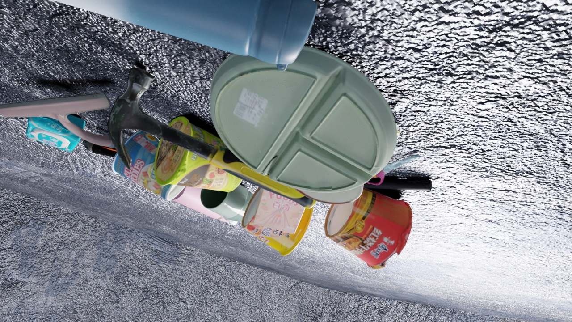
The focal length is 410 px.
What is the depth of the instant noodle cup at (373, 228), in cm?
74.4
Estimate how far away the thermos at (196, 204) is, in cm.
104.3
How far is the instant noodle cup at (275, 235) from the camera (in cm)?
87.3
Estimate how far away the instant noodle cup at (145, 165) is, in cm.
72.7
